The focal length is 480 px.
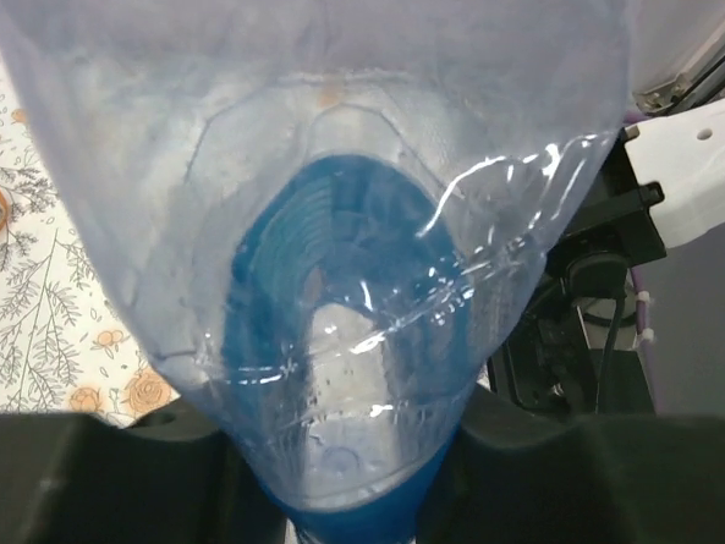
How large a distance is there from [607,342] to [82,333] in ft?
1.293

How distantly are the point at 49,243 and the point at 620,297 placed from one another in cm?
41.5

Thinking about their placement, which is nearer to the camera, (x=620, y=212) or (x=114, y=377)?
(x=620, y=212)

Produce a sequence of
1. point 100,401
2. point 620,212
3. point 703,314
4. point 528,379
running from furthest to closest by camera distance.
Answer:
point 703,314 > point 528,379 > point 100,401 > point 620,212

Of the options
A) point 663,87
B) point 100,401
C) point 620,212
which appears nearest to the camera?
point 620,212

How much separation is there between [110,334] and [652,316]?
437 millimetres

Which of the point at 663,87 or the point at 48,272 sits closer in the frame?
the point at 48,272

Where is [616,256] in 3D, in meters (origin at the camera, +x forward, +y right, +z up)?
(0.285, 0.150, 0.009)

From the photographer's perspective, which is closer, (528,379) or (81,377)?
(81,377)

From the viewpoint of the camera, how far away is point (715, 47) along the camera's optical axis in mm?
511

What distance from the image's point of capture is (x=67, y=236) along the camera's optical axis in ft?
1.186

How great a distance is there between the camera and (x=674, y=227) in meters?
0.274

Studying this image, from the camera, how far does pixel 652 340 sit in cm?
40.5

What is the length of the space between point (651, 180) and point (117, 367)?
1.149 ft

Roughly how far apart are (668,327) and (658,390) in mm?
64

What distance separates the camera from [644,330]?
1.334ft

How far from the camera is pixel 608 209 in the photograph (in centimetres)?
27.3

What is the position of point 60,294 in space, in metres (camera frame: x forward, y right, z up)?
(0.338, -0.217, -0.016)

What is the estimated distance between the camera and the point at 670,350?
1.326 feet

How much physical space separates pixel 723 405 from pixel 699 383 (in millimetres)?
22

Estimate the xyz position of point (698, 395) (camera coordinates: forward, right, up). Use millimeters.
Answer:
(386, 270, -99)

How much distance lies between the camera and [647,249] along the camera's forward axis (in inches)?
11.34

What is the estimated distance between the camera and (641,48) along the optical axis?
53.1cm
